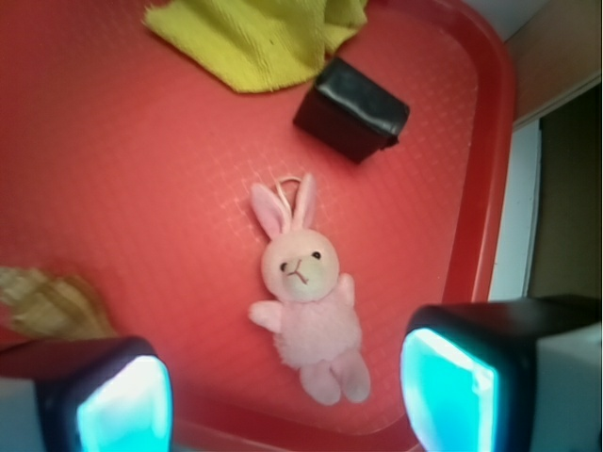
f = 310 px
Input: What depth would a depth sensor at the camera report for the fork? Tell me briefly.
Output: I don't see the fork anywhere in the frame.
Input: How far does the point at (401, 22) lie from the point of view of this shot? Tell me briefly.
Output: 20 cm or so.
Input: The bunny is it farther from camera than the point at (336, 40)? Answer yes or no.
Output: no
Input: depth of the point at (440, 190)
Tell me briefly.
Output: Somewhere near 19 cm.
